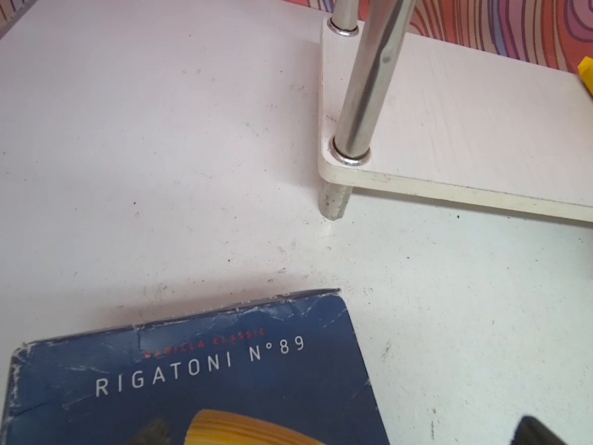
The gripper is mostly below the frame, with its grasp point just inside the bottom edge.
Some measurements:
- fingertip-to-rigatoni box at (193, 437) lateral offset: left 0.057 m
- distance from camera to the rigatoni box: 0.139 m
